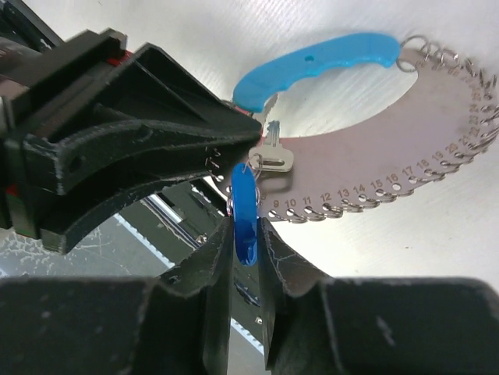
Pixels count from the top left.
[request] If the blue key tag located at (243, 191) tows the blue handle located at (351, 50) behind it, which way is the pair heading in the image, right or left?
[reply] left
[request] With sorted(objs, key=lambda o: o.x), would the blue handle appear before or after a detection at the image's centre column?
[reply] after
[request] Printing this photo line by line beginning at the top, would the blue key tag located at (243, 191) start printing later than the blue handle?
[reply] yes
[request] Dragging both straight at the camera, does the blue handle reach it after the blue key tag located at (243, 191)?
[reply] yes
